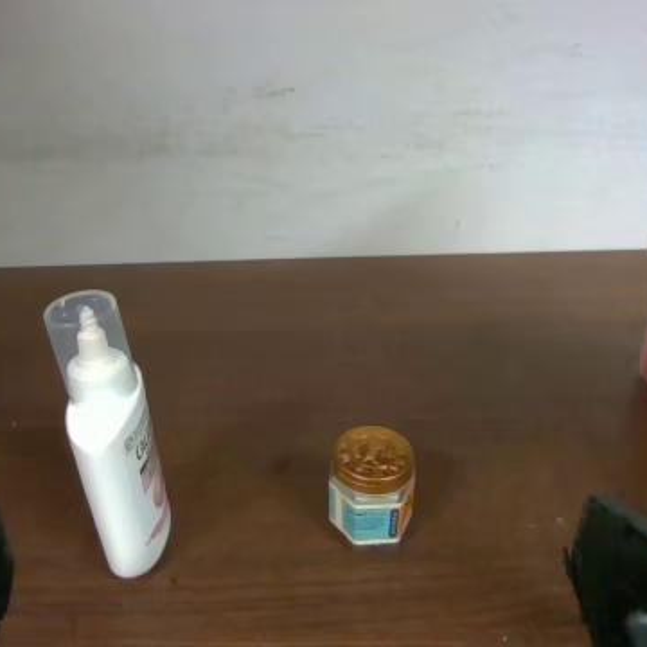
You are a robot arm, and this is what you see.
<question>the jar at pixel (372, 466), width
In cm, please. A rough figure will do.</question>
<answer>about 4 centimetres</answer>
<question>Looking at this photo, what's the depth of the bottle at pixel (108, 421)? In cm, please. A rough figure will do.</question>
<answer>about 24 centimetres</answer>
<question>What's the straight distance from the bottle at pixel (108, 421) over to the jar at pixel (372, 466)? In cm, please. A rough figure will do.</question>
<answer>about 13 centimetres</answer>
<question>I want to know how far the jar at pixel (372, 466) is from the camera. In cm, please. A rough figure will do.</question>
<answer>about 28 centimetres</answer>
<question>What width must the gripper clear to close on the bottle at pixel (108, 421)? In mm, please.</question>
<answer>about 33 millimetres</answer>
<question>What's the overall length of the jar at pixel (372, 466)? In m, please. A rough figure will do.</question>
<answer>about 0.06 metres</answer>
